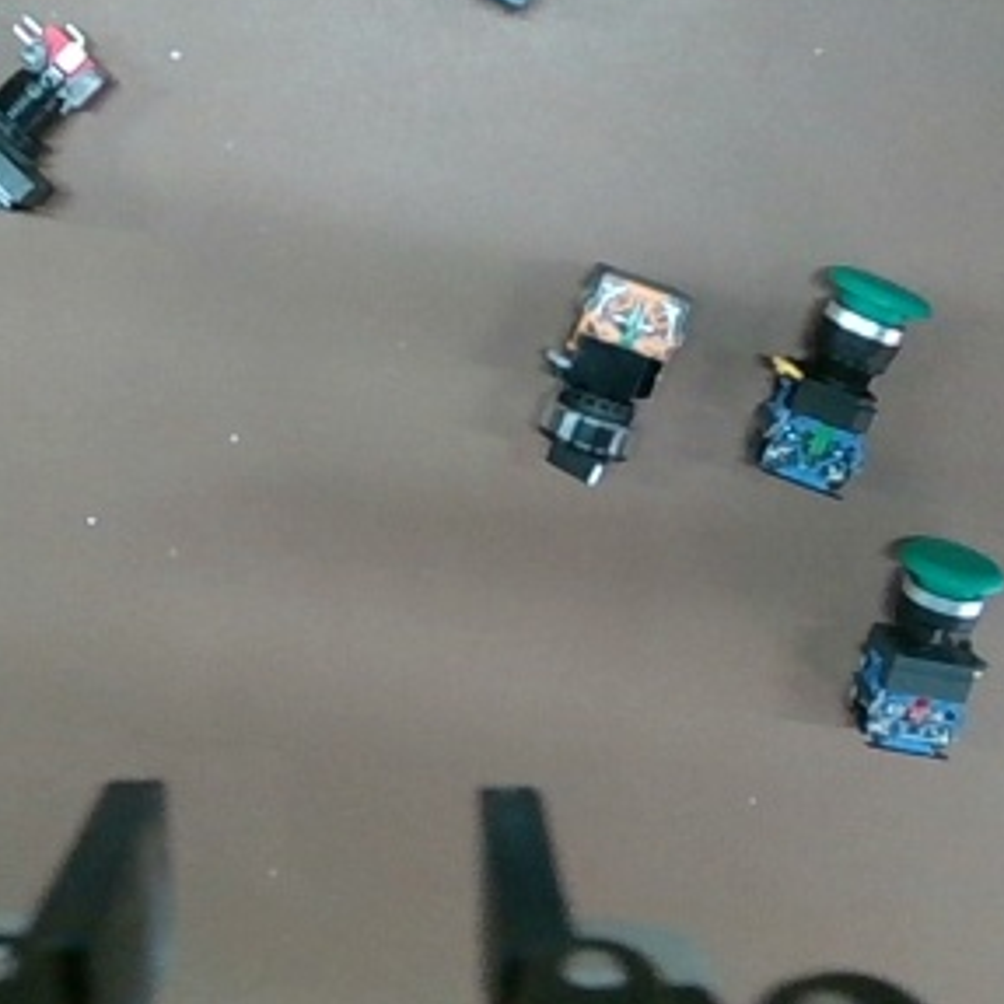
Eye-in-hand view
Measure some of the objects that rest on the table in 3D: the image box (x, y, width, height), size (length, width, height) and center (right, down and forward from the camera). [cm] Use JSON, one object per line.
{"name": "green push button switch", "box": [826, 266, 108, 63], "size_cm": [3.5, 1.5, 2.9], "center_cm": [13.2, -7.5, 49.4]}

